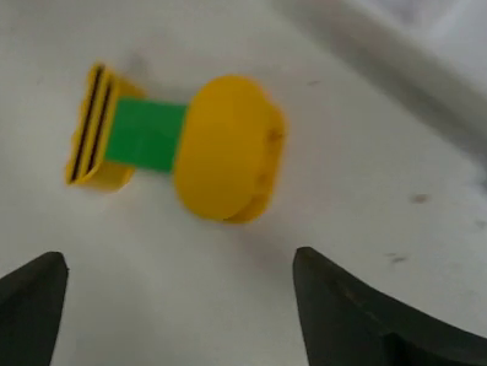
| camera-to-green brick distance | 22.2 cm. |
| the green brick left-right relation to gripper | Left. |
